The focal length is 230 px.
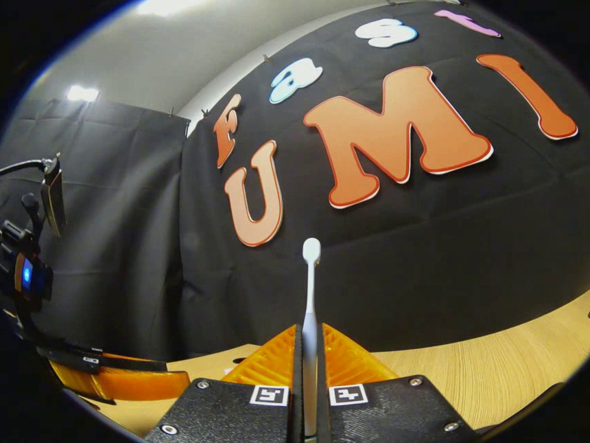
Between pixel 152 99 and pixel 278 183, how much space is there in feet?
6.61

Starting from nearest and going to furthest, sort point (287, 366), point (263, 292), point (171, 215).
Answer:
point (287, 366) → point (263, 292) → point (171, 215)

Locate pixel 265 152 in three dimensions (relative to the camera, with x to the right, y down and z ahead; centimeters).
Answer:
(-9.5, -24.9, 67.2)

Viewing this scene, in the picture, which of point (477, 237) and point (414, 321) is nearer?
point (477, 237)

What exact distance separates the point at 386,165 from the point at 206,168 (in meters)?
0.83

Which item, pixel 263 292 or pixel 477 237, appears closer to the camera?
pixel 477 237

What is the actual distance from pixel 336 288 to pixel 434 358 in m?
0.29

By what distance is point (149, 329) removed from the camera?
26.08 inches

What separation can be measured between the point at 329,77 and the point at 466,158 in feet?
1.55

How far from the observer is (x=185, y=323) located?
77.3cm

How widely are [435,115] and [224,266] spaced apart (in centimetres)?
81.9

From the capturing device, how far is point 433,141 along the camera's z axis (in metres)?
0.34

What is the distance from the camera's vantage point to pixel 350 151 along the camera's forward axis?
46.1cm

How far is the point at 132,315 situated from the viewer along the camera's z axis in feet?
2.13

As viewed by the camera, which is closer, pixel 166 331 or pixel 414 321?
pixel 414 321

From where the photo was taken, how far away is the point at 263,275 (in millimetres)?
639

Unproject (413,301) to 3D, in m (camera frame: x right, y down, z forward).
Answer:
(0.231, 0.175, 0.361)

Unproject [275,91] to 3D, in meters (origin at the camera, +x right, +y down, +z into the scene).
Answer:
(-0.079, -0.549, 0.690)

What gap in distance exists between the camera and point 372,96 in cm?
42.4

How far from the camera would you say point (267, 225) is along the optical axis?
2.116 feet

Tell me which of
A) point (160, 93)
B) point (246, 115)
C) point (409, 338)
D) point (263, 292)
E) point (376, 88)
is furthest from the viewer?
point (160, 93)

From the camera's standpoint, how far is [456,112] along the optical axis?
29.5cm

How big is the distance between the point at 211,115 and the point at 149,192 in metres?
0.58
